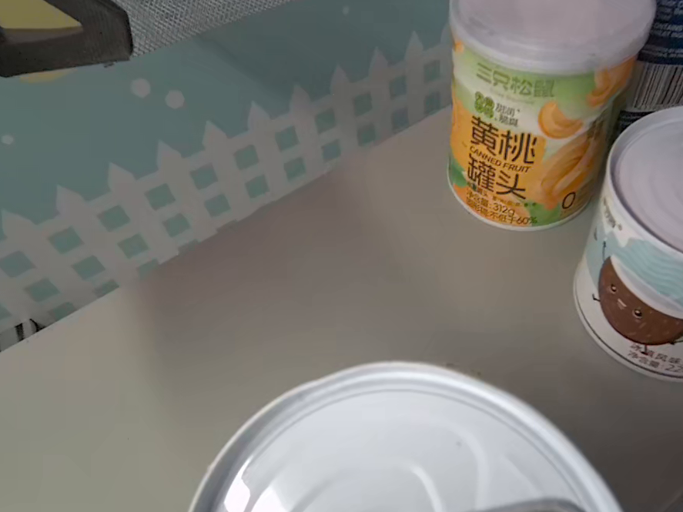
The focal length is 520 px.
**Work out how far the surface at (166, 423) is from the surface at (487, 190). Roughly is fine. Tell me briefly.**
About 16 centimeters.

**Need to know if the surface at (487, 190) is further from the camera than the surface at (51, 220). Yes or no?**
No

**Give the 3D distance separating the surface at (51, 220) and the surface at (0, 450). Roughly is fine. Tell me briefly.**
Approximately 50 centimeters.

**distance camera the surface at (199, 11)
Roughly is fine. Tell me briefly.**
Depth: 44 centimeters.

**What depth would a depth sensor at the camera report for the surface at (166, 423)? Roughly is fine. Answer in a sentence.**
I'd estimate 21 centimeters.

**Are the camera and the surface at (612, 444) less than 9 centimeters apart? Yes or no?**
No

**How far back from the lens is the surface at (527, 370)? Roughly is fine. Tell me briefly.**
Maybe 20 centimeters.

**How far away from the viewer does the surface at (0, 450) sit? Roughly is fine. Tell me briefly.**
Looks like 21 centimeters.

